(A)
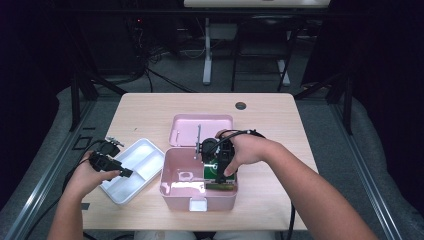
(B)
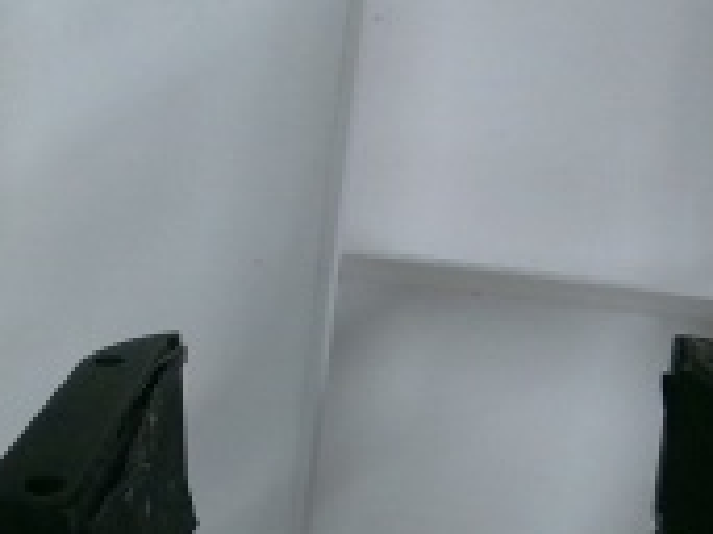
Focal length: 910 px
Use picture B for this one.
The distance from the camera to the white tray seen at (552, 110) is 17 cm.
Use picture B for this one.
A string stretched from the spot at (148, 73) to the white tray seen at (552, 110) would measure 7 cm.
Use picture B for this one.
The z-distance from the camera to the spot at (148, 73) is 17 cm.
